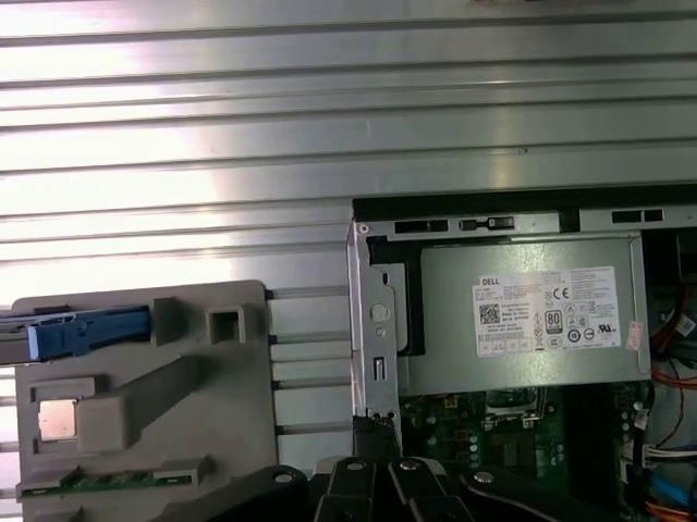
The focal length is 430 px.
Question: Can you tell how far the surface at (204, 353) is from the camera?
Answer: 37.1 centimetres

Question: Work out how far the surface at (3, 265) is from the camera's viewpoint.
Answer: 37.6 centimetres

Question: Depth of the fixture at pixel (154, 381) from the viewer?
Answer: 28.5 centimetres

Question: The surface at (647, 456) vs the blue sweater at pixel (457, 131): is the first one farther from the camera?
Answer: no blue sweater visible

